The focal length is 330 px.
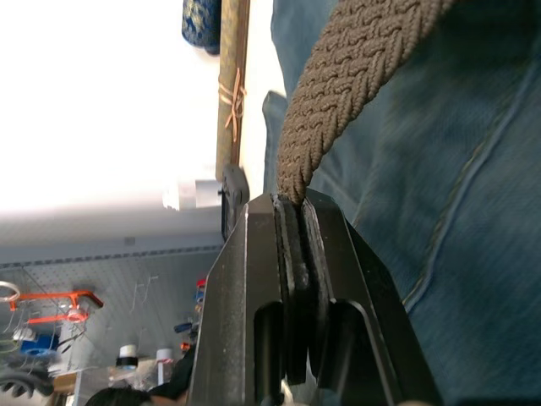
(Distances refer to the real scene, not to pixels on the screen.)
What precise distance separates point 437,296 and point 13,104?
0.78 m

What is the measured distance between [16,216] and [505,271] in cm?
107.4

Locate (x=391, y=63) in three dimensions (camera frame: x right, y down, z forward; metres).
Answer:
(0.025, -0.028, 0.067)

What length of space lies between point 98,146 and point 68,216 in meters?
0.29

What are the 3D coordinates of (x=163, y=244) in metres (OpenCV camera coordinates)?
(-0.320, 0.132, 0.981)

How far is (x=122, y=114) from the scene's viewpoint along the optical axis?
0.69 m

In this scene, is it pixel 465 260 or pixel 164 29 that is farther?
pixel 164 29

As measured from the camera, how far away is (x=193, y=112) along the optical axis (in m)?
0.71

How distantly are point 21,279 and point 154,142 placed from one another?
583 mm

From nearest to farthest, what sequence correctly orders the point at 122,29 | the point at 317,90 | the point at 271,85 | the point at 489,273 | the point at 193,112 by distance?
the point at 317,90 → the point at 489,273 → the point at 271,85 → the point at 122,29 → the point at 193,112

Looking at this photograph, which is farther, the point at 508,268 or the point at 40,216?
the point at 40,216

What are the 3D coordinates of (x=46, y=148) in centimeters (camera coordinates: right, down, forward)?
(-49.1, -11.3, 71.6)

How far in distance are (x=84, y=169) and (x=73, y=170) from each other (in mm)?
26

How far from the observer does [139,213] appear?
939mm

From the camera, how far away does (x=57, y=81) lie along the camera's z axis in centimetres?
61.0

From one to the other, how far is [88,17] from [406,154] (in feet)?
1.99

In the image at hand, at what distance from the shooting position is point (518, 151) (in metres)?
0.09

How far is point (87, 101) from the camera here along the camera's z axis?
0.65 metres

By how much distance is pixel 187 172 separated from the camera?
85.0cm

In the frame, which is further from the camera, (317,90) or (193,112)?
(193,112)

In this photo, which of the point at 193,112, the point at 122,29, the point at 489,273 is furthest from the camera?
the point at 193,112

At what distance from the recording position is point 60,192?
0.82m

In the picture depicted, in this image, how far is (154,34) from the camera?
568mm
